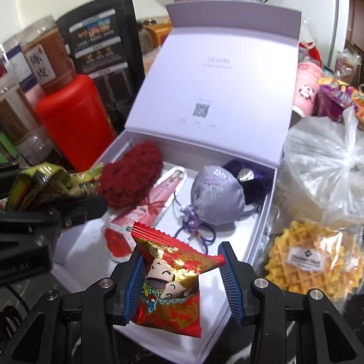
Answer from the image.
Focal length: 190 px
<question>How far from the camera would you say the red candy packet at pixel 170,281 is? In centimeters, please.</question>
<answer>7.7 cm</answer>
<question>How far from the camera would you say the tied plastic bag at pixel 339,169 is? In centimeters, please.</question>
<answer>14.0 cm</answer>
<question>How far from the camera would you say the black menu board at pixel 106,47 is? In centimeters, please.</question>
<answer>23.6 cm</answer>
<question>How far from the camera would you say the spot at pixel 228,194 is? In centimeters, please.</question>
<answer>18.6 cm</answer>
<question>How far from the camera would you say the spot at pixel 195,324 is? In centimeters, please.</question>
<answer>8.1 cm</answer>
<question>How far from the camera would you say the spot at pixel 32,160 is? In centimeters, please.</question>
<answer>23.4 cm</answer>
